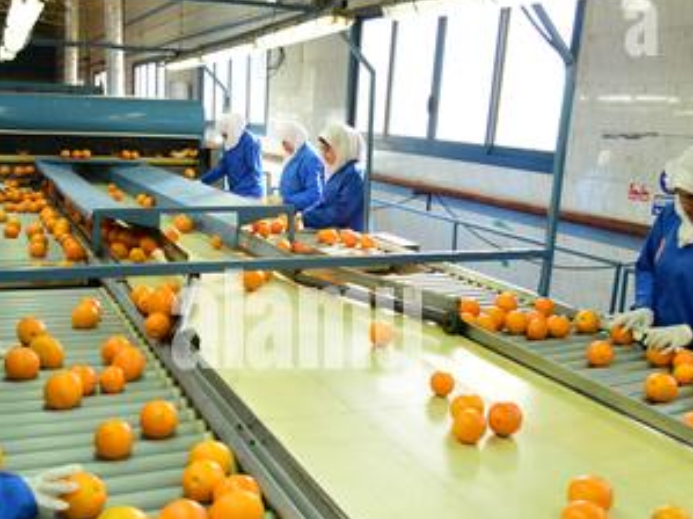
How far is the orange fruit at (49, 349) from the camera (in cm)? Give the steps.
Edges: (38, 335), (59, 368)
Actual size: about 16.9 cm
Size in pixels = sqrt((59 - 38)^2 + (368 - 335)^2) = 39 px
Focal length: about 750 px
Depth = focal length * actual size / size in pixels = 750 * 16.9 / 39 = 325.0 cm
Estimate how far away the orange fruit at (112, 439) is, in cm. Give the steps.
Edges: (114, 418), (114, 460)
Actual size: about 13.7 cm
Size in pixels = 460 - 418 = 42 px
Depth = focal length * actual size / size in pixels = 750 * 13.7 / 42 = 244.6 cm
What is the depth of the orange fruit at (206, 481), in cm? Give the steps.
Edges: (182, 476), (226, 476)
Actual size: about 12.9 cm
Size in pixels = 226 - 182 = 44 px
Depth = focal length * actual size / size in pixels = 750 * 12.9 / 44 = 219.9 cm
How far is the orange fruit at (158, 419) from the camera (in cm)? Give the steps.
Edges: (159, 399), (158, 439)
Actual size: about 14.0 cm
Size in pixels = sqrt((159 - 158)^2 + (439 - 399)^2) = 40 px
Depth = focal length * actual size / size in pixels = 750 * 14.0 / 40 = 262.5 cm
